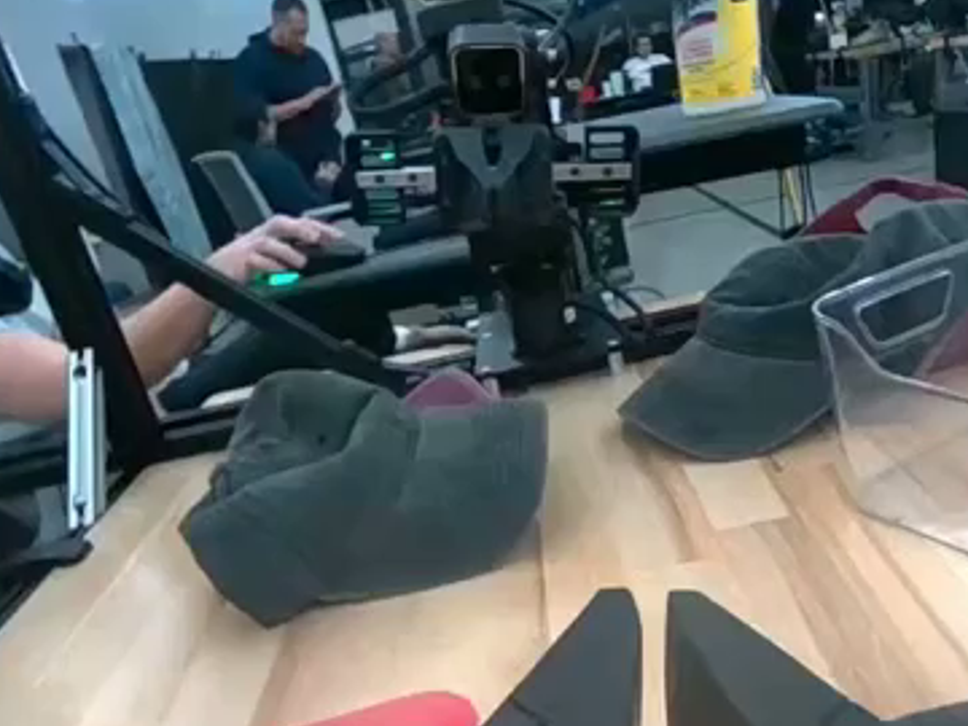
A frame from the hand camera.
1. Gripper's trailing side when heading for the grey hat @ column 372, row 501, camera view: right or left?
right
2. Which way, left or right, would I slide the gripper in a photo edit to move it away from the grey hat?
right
